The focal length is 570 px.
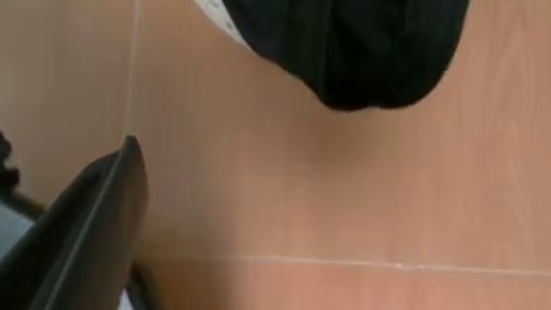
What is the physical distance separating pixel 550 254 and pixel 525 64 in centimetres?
25.7

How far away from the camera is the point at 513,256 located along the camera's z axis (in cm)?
71.8

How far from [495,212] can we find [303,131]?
10.81 inches

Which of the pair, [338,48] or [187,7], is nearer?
[338,48]

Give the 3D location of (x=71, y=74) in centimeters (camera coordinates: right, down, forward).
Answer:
(-28.0, -10.9, 81.6)

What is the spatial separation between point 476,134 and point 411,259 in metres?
0.189

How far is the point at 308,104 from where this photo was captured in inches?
30.74

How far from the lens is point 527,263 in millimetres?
715

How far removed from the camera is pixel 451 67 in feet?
2.523

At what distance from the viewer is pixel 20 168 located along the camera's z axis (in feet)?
2.621

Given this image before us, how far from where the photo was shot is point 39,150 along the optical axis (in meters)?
0.801

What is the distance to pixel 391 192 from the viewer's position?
0.747 metres

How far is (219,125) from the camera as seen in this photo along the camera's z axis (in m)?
0.784

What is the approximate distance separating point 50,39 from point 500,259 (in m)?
0.683

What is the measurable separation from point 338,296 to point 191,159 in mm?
266

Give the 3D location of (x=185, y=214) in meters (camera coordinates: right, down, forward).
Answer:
(-0.117, 0.078, 0.760)

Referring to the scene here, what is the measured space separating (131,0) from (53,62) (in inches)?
5.41

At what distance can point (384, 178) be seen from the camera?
0.751 meters

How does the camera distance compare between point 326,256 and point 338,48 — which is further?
point 326,256

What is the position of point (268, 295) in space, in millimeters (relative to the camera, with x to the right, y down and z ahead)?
(-8, 181, 734)

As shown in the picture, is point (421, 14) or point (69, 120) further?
point (69, 120)
